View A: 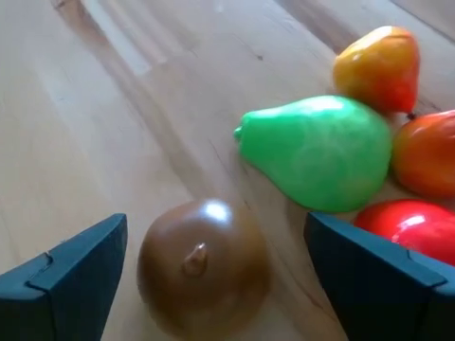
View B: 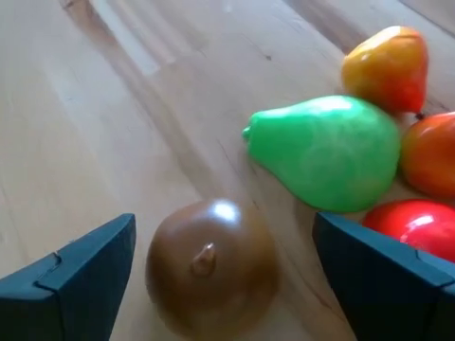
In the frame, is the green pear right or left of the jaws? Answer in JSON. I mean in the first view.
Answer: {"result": "right"}
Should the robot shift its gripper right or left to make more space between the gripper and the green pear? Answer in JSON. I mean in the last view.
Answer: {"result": "left"}
